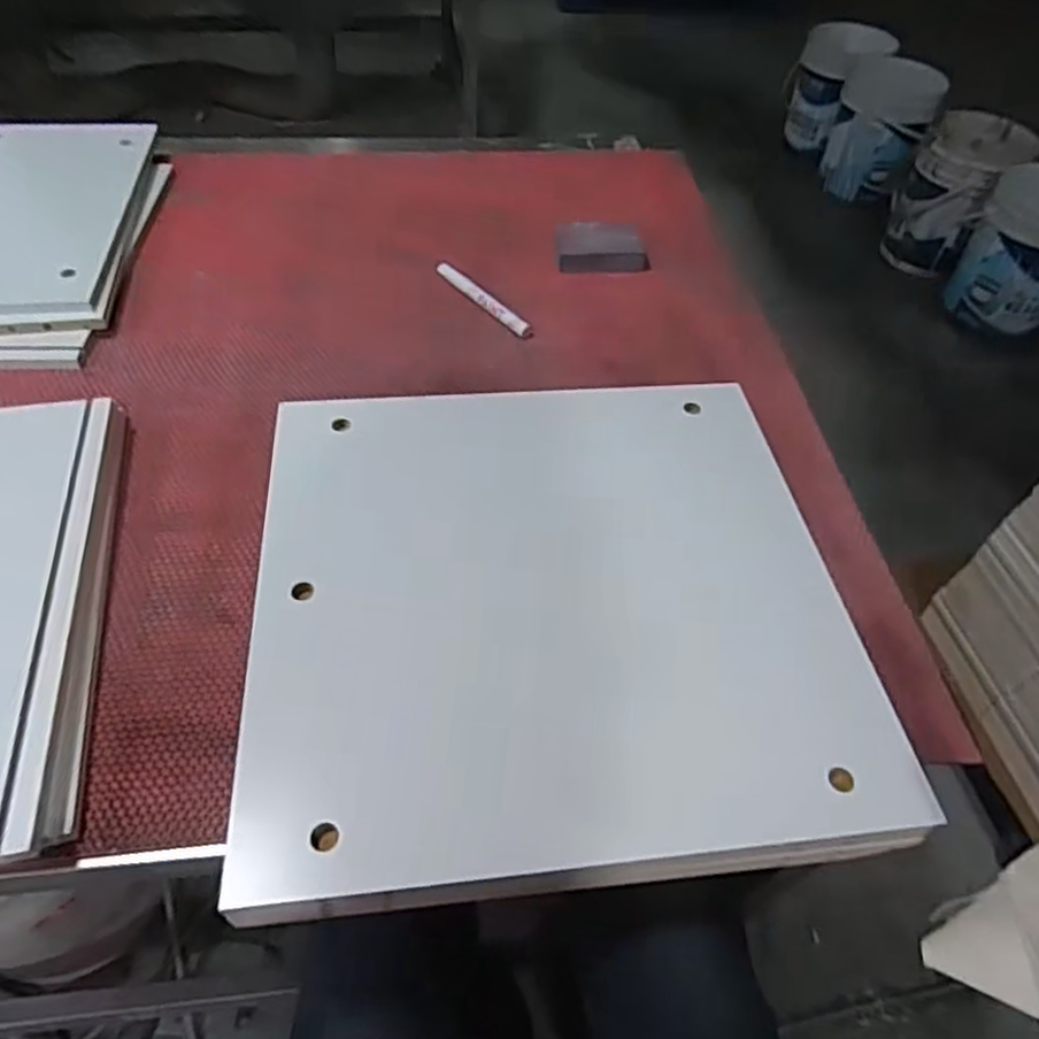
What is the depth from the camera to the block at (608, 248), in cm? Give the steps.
Edge pixels: (555, 248), (645, 248)
Physical size parallel to the image plane ~ 10.4 cm
Size in the image = 645 - 555 = 90 px
Focal length ~ 740 px
Depth = focal length * physical size / size in the image = 740 * 10.4 / 90 = 85.5 cm
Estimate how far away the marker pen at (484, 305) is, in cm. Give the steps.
Edge pixels: (437, 265), (531, 336)
Physical size parallel to the image plane ~ 12.5 cm
Size in the image = sqrt((531 - 437)**2 + (336 - 265)**2) = 118 px
Depth = focal length * physical size / size in the image = 740 * 12.5 / 118 = 78.4 cm
